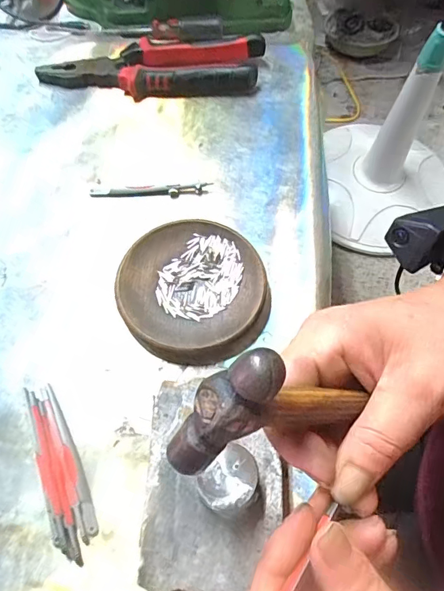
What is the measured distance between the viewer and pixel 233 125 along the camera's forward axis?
43.5 centimetres

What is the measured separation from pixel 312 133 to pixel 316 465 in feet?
1.106

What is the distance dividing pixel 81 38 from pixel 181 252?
0.299 metres

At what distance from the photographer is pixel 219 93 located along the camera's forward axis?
45.0 cm

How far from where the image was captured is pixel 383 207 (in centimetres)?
98.6

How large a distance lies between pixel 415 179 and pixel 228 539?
3.191ft

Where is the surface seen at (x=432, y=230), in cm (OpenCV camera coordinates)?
(12.4, -3.8, 26.1)

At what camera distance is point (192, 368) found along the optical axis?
33.1 centimetres

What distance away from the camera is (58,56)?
47.9 cm

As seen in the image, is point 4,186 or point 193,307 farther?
point 4,186

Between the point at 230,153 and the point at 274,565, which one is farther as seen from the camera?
the point at 230,153

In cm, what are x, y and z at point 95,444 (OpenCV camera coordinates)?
(-8.5, 10.1, 30.5)

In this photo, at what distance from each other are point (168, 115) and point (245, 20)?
0.556ft

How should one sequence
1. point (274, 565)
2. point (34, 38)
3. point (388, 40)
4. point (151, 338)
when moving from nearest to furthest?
1. point (274, 565)
2. point (151, 338)
3. point (34, 38)
4. point (388, 40)

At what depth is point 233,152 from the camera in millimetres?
422

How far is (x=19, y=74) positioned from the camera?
0.466 m

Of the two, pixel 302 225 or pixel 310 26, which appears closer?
pixel 302 225

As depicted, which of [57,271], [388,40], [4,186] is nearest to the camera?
[57,271]

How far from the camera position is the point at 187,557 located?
24.6 cm

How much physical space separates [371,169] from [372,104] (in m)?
0.327

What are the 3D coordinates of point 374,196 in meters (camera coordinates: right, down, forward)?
(0.342, -0.222, 0.993)

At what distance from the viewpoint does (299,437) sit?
184 millimetres

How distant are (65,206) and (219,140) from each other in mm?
156
